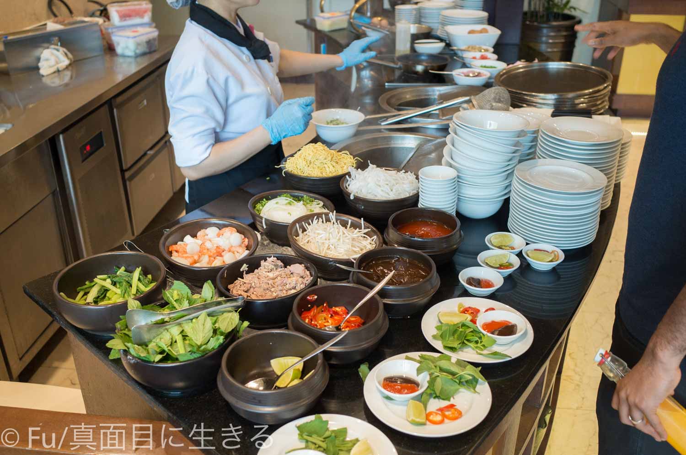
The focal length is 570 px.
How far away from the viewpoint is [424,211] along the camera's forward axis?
5.75 feet

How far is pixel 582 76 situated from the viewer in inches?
119

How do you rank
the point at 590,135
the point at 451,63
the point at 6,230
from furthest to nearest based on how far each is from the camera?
the point at 451,63 > the point at 6,230 > the point at 590,135

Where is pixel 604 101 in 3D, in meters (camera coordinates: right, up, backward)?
(1.31, 0.63, -2.84)

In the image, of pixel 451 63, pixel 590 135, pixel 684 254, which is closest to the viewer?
pixel 684 254

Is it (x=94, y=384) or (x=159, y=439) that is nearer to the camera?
(x=159, y=439)

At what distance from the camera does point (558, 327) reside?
1.42 metres

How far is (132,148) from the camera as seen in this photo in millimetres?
3822

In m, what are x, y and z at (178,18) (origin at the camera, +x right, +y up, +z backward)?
(-2.14, 2.71, -7.36)

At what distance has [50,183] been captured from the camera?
2.95m

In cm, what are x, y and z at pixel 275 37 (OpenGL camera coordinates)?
(-90, 252, -754)

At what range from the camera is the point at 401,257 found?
153 cm

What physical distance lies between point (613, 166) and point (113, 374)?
1.73 metres

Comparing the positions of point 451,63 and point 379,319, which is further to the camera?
point 451,63

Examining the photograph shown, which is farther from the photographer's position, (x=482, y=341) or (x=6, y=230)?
(x=6, y=230)

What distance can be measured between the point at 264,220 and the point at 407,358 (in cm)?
71

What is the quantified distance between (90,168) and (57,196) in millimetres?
305

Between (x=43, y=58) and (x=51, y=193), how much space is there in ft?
4.10

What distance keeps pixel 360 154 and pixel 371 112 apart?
2.23 ft

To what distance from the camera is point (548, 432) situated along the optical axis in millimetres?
2346

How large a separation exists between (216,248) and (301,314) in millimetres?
420

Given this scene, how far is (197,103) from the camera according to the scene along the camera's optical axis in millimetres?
2102

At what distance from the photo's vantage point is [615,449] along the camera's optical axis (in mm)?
1660
